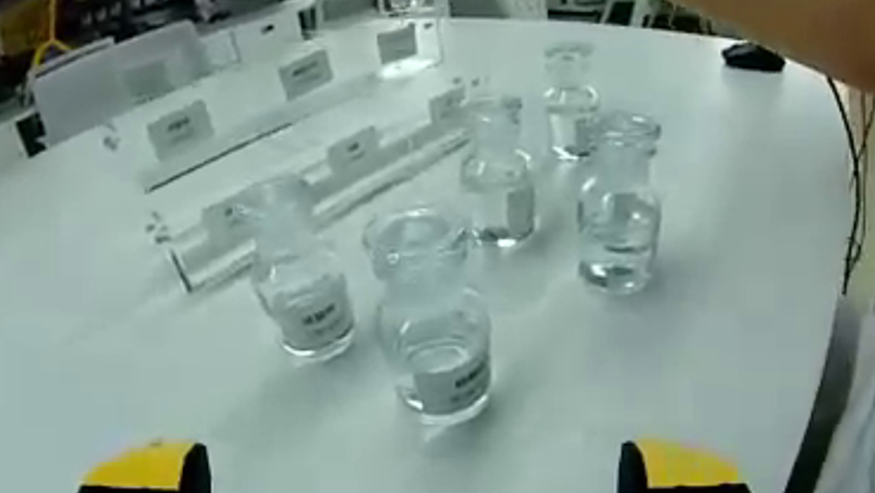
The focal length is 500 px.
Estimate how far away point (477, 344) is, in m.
0.195
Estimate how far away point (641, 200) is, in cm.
23.6
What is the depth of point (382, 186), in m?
0.421
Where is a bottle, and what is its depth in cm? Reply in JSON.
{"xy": [435, 321], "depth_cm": 18.5}
